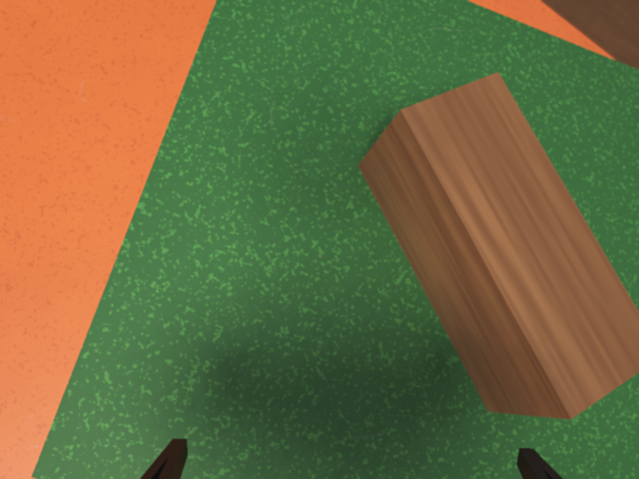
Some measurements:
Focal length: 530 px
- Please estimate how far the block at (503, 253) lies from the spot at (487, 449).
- Approximately 0.100 metres.
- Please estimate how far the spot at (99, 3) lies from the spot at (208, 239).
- Approximately 0.130 metres.
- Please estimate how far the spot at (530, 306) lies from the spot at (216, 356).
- Approximately 0.131 metres.
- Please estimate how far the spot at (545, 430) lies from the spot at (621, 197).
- Approximately 0.140 metres.
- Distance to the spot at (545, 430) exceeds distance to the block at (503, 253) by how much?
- Approximately 0.047 metres.
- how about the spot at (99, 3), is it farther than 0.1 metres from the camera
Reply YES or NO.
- YES.
